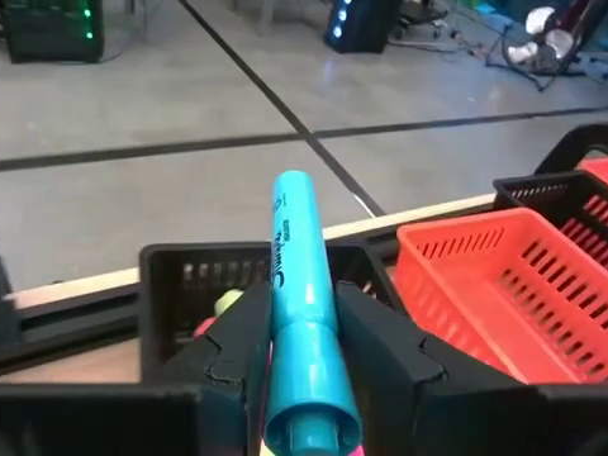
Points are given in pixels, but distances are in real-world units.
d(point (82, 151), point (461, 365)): 72.9 inches
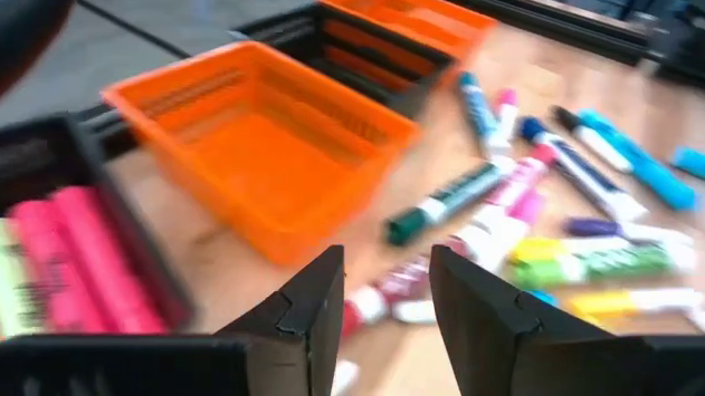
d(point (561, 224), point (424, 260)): 4.8 inches
